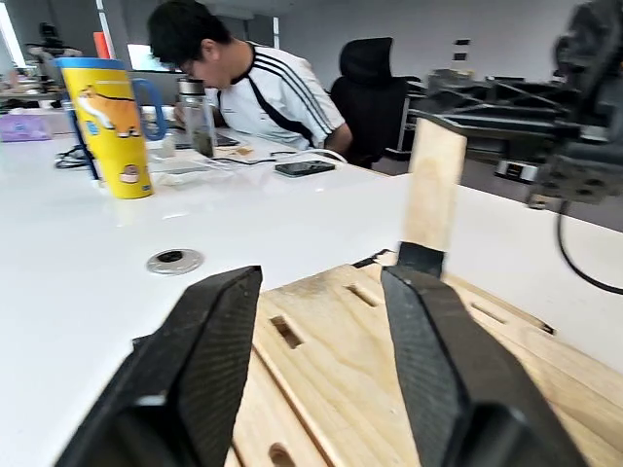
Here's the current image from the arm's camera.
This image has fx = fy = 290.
1. What's the distance to the board at (332, 389) from the camera position?
About 18.1 centimetres.
2. Please tell me the depth of the surface at (206, 397) as seen from the camera.
About 6.2 centimetres.
3. Give me the depth of the surface at (252, 426).
About 16.3 centimetres.
4. Say the depth of the surface at (29, 296).
About 28.0 centimetres.
5. Determine the distance from the board at (332, 389) to the surface at (206, 397).
About 13.5 centimetres.
6. What's the depth to the surface at (62, 423)?
About 17.8 centimetres.
